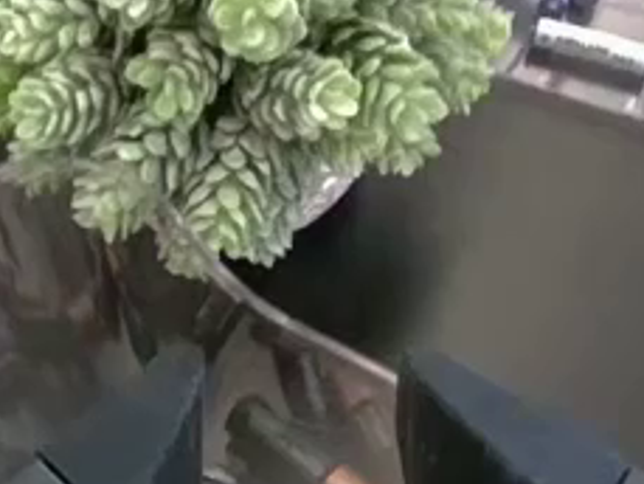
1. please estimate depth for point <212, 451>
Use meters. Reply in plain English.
Point <212, 451> is at a depth of 0.255 m.
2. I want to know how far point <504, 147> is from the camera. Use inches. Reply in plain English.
Measured from the camera, point <504, 147> is 12.9 in away.
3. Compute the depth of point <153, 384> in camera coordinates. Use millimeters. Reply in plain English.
In this image, the depth of point <153, 384> is roughly 91 mm.
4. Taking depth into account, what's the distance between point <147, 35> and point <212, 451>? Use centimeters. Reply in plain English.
The distance of point <147, 35> from point <212, 451> is about 11.6 cm.
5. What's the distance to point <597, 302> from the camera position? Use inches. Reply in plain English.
From where the picture was taken, point <597, 302> is about 11.4 in away.
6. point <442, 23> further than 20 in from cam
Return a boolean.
false
